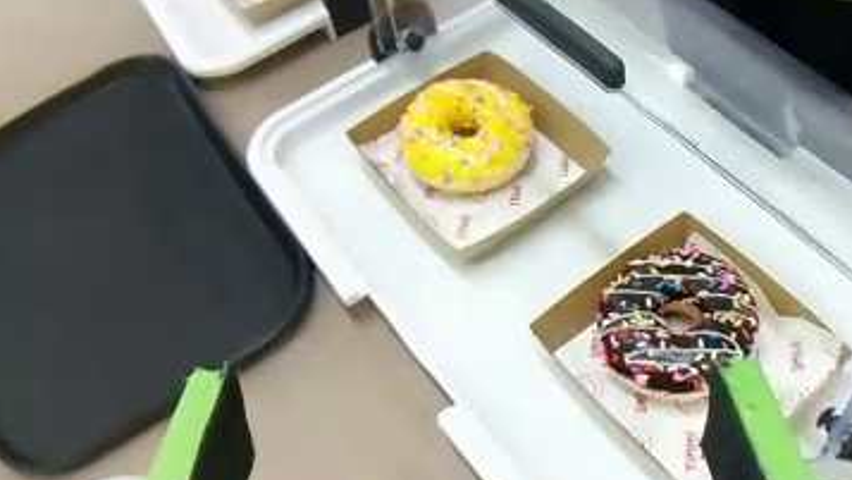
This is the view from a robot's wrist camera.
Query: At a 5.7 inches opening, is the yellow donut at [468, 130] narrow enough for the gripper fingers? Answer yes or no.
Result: Yes
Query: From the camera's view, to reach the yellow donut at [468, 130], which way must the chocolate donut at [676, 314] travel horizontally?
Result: left
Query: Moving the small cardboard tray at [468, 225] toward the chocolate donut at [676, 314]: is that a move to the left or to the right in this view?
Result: right
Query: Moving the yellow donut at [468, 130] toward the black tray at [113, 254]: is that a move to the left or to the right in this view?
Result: left
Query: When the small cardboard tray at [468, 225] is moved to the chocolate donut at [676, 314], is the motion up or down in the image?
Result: down
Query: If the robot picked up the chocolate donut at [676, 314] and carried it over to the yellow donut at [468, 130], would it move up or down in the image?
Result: up
